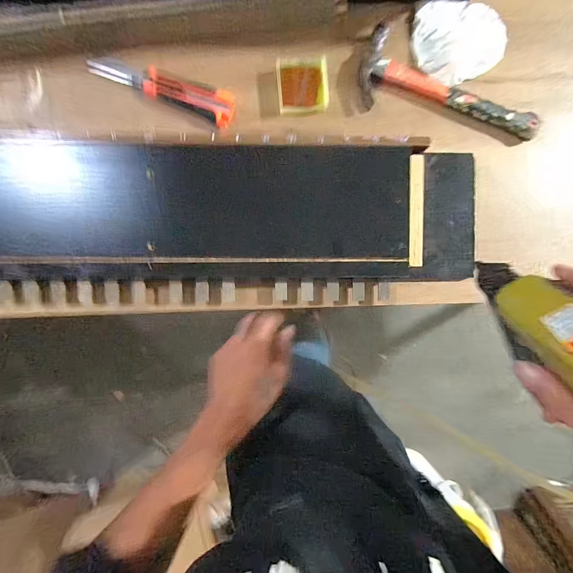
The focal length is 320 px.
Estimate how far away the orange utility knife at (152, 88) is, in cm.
44.4
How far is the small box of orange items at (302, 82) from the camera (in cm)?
45.0
